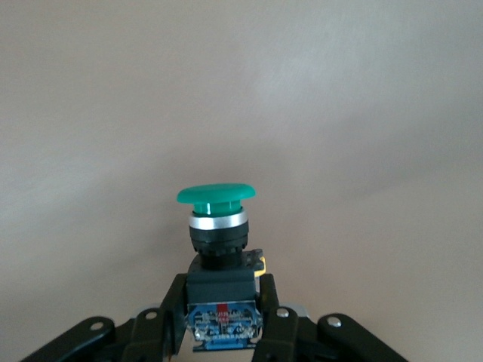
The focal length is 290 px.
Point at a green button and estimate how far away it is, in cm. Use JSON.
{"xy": [213, 200], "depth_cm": 14.2}
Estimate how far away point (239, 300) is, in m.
0.139
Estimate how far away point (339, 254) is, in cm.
32.2
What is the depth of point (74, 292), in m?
0.334
